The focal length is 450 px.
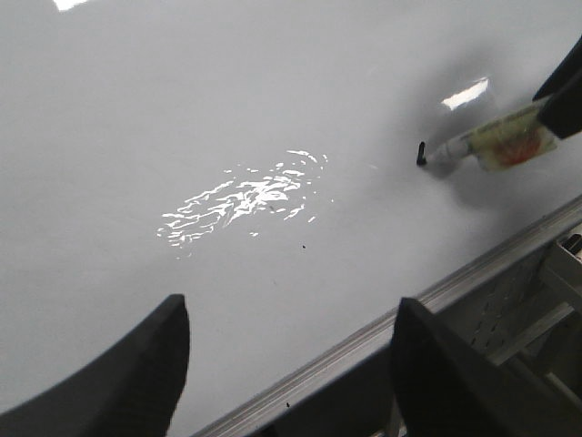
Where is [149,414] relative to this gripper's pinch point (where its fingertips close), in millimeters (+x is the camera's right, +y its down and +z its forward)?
(-26, 7, -32)

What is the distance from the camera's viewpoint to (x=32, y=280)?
23.8 centimetres

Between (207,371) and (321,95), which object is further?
(321,95)

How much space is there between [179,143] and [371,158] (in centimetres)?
13.0

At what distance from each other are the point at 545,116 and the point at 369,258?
138 millimetres

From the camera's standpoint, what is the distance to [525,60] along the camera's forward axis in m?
0.360

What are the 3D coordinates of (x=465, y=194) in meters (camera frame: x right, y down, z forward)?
(0.130, -0.005, 0.339)

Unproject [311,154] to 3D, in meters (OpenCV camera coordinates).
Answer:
(0.013, -0.030, 0.296)

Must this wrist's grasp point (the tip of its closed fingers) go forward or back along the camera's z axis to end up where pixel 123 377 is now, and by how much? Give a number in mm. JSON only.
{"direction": "back", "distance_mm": 42}

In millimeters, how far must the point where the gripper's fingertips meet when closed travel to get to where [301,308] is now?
182

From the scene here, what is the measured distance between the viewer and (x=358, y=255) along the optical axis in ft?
1.012

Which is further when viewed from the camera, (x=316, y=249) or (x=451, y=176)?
(x=451, y=176)

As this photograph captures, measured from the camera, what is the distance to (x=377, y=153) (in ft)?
1.030

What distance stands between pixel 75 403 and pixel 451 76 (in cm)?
33.2

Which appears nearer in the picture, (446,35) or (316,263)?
(316,263)

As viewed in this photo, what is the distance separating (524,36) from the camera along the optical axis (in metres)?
0.359

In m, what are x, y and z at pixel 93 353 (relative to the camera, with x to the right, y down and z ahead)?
(-0.108, 0.084, 0.248)

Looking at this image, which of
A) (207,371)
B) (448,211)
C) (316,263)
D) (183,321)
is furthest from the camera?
(448,211)

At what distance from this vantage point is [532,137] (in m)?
0.281

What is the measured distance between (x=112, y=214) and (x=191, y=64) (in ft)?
0.326

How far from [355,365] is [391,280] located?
0.205 ft

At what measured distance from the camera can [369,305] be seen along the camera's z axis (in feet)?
1.019

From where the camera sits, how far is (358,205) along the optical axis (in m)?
0.309

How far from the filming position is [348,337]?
0.997 ft

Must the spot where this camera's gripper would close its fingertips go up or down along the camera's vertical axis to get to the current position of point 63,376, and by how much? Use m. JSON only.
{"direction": "down", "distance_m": 0.062}

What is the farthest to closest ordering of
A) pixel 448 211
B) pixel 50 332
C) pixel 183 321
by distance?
pixel 448 211 → pixel 50 332 → pixel 183 321

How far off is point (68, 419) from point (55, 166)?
0.210 metres
